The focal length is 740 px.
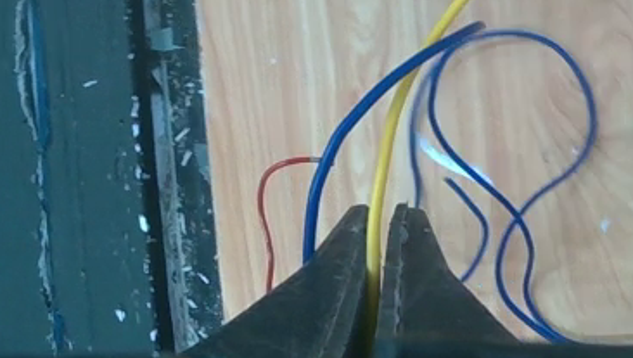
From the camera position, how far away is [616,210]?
0.220 metres

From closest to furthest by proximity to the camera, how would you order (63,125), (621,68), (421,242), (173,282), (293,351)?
(293,351) → (421,242) → (621,68) → (173,282) → (63,125)

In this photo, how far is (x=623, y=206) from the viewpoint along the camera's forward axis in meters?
0.218

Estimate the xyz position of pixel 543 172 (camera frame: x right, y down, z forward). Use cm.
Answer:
(7.3, -0.2, 23.3)

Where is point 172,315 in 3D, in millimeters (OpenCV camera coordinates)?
(-62, 59, 337)

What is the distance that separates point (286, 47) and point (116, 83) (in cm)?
9.4

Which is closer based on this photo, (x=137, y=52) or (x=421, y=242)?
(x=421, y=242)

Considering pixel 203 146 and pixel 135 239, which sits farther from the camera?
pixel 135 239

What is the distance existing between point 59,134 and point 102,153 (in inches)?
1.19

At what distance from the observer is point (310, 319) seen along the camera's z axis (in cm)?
9.1

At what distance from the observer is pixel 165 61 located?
333 millimetres

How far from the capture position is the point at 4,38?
384mm

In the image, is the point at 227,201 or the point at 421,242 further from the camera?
the point at 227,201

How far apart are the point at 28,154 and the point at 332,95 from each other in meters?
0.174

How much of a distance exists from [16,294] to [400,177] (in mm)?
219

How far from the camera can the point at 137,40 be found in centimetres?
34.0

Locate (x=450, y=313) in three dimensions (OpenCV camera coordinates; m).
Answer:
(0.017, 0.016, 0.090)

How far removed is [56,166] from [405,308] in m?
0.306

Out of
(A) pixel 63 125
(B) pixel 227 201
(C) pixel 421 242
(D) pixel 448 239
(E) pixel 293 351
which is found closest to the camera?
(E) pixel 293 351

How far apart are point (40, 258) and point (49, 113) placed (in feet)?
0.226

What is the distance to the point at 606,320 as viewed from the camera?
22.3cm

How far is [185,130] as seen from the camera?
32.8 cm

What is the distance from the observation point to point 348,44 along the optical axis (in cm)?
27.4
